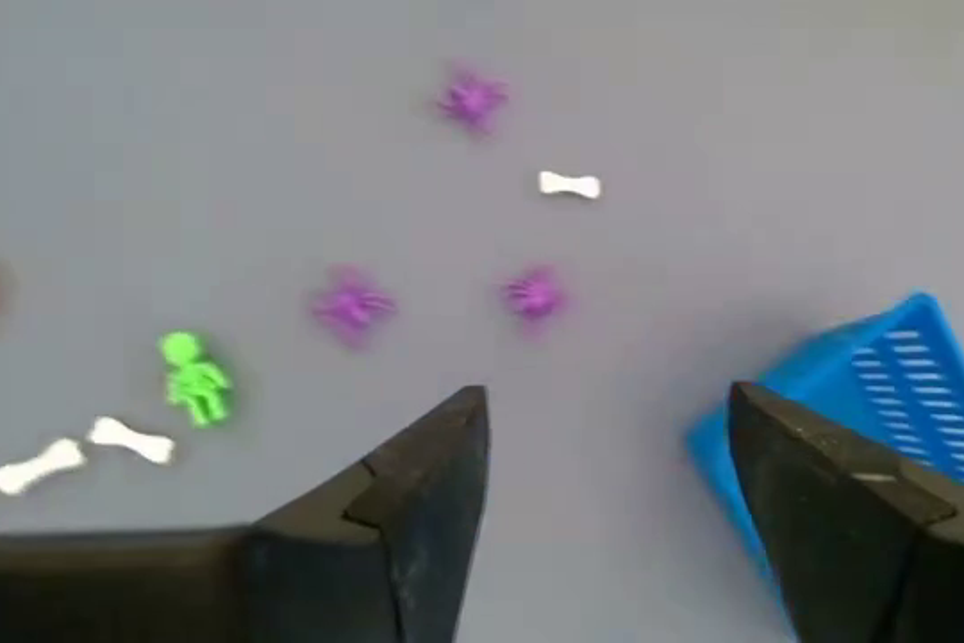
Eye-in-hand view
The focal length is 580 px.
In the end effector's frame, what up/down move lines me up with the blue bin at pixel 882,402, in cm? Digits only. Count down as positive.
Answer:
7.6
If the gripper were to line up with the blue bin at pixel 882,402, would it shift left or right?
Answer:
right
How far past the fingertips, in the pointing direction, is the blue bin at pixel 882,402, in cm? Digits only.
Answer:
14.7
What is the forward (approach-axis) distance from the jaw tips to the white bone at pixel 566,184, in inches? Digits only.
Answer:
6.1
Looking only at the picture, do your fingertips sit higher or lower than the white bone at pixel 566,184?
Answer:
Lower.
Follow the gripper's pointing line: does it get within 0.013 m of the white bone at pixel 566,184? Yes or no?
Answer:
No.
